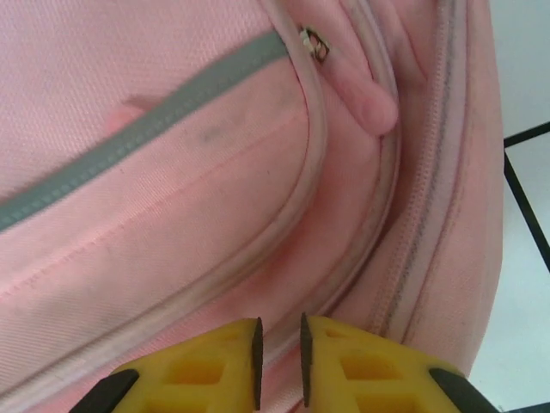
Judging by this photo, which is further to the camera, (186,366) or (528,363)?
(528,363)

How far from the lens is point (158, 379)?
6.3cm

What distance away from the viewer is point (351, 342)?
0.242 ft

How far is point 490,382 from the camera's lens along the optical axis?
13.3 cm

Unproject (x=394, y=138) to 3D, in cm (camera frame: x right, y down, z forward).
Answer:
(3.8, -2.3, 10.9)

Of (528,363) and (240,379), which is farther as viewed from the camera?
(528,363)

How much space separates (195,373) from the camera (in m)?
0.071

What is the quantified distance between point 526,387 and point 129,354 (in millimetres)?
147

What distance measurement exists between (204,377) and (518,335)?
12.7cm

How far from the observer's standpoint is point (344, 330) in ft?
0.261

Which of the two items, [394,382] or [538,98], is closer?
[394,382]

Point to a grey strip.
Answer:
(146,129)

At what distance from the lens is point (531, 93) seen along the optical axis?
0.136m

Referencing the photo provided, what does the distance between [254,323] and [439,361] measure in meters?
0.042

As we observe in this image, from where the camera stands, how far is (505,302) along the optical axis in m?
0.134

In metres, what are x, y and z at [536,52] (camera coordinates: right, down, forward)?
(0.107, -0.064, 0.137)

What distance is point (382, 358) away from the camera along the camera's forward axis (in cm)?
6.9

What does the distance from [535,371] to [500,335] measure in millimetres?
17

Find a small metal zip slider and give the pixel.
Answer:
(314, 41)
